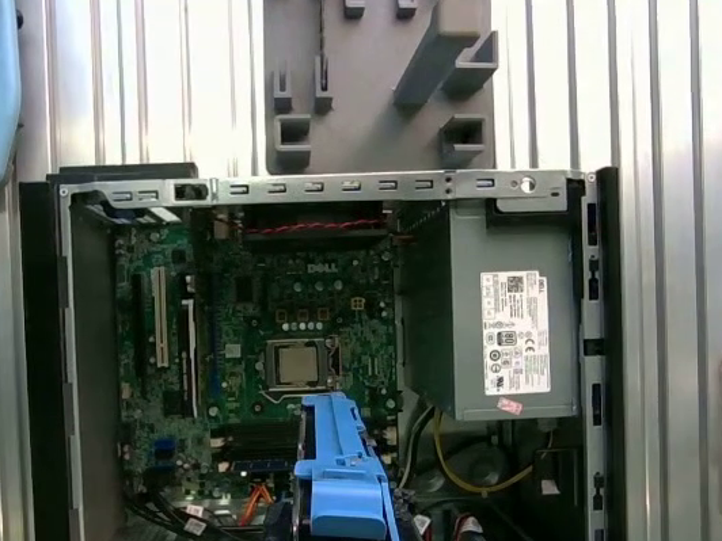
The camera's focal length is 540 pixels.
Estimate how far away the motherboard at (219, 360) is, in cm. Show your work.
Real size ≈ 24.1 cm
Edge pixels: (119, 364), (395, 355)
Apparent size = √((395 - 119)² + (364 - 355)²) = 276 px
Depth = focal length × real size / apparent size = 540 × 24.1 / 276 = 47.2 cm
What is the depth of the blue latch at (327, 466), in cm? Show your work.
Real size ≈ 2.6 cm
Edge pixels: (295, 466), (382, 466)
Apparent size = 382 - 295 = 87 px
Depth = focal length × real size / apparent size = 540 × 2.6 / 87 = 16.1 cm
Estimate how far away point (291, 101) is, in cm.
46.2
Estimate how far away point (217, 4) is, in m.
0.48
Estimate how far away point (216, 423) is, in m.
0.47
